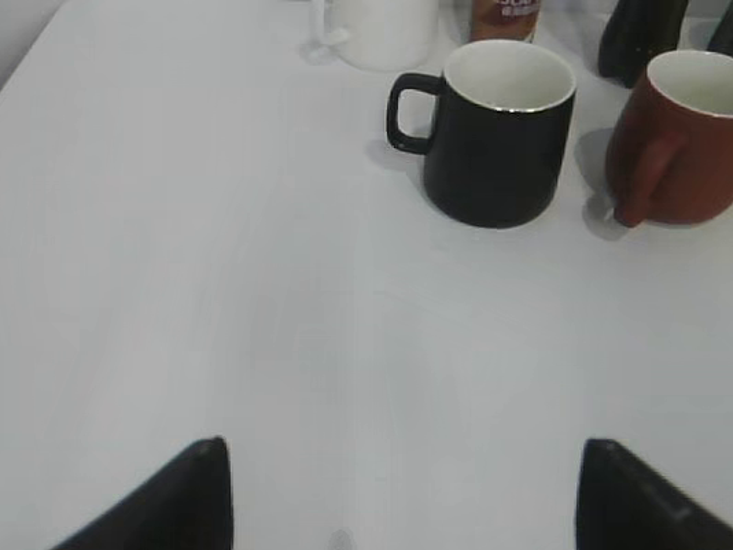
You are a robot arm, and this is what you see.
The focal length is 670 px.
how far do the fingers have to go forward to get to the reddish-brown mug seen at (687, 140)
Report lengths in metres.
0.309 metres
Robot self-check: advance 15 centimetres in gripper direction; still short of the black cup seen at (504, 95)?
yes
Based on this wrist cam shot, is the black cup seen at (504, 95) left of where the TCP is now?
no
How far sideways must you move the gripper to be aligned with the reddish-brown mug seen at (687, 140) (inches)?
6.7 inches right
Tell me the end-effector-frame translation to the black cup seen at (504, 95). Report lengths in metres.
0.072 metres right, then 0.045 metres up, then 0.369 metres forward
